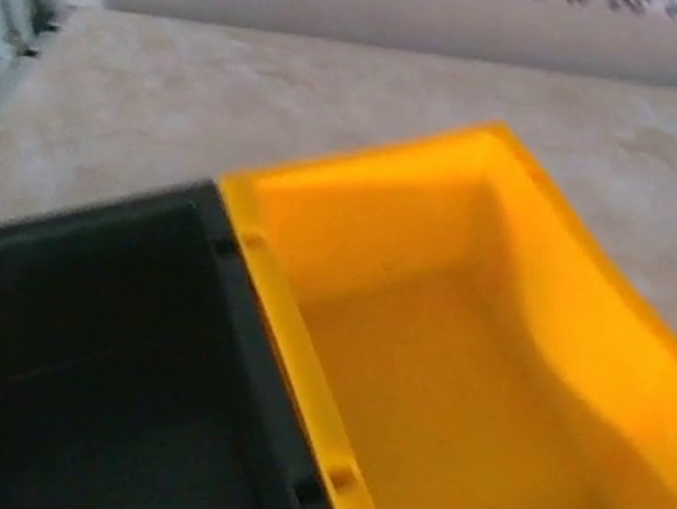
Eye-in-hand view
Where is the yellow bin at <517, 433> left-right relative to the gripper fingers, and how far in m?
0.071 m to the right
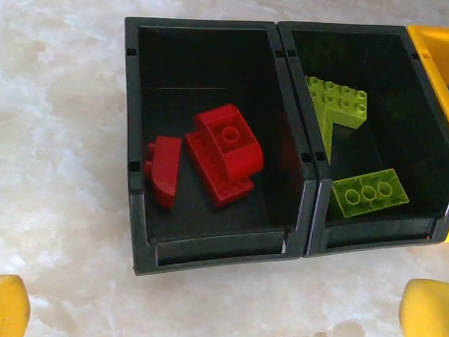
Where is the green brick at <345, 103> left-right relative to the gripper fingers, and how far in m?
0.122 m to the right
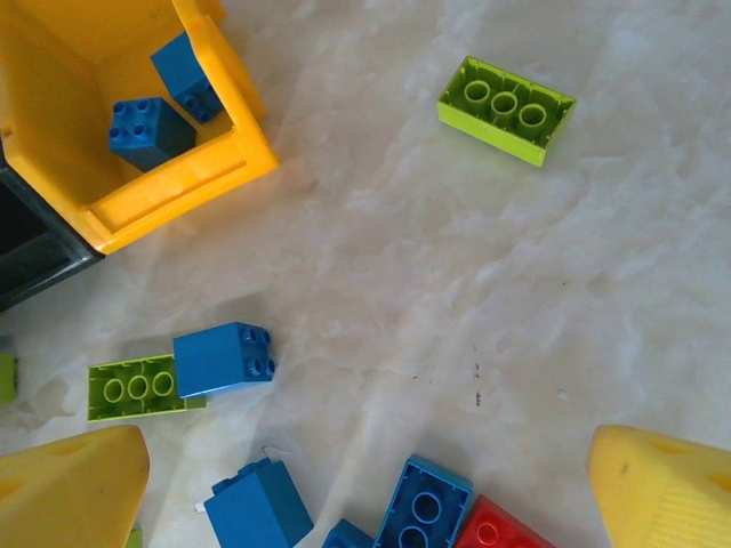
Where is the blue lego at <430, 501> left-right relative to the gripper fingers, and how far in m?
0.029 m to the right
